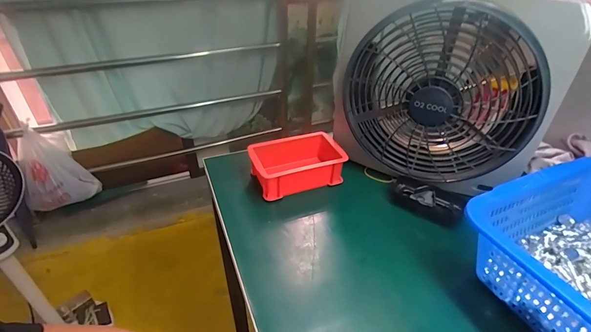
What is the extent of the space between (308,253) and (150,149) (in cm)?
122.2

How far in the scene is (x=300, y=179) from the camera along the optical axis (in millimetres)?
514

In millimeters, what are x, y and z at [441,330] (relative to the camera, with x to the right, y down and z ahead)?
(160, 181, 356)

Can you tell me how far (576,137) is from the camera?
0.56 metres

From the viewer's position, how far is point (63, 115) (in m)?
1.28

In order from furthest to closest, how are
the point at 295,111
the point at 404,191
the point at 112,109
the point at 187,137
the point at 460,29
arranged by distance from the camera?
1. the point at 295,111
2. the point at 187,137
3. the point at 112,109
4. the point at 404,191
5. the point at 460,29

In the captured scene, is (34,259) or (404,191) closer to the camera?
(404,191)

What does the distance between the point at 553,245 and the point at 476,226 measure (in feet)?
0.46

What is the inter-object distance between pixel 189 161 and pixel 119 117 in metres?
0.37

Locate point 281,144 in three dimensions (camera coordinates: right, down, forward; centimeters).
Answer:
(-2.4, -3.8, 56.1)

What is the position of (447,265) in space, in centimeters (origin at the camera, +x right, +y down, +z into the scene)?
(20.0, 13.1, 42.8)

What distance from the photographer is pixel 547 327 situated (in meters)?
0.32

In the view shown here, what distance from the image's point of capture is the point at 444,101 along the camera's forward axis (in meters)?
0.45

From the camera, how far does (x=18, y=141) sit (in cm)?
120.8

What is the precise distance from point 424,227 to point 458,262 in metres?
0.07

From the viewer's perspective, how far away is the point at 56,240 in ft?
4.72

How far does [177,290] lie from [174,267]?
0.11 m

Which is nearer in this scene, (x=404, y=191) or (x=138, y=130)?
(x=404, y=191)

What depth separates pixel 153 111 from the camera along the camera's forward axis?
4.533 feet

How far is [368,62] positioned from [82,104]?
1.19 metres

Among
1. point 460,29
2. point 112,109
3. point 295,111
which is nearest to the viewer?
point 460,29

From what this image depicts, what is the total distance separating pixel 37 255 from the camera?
1417 millimetres
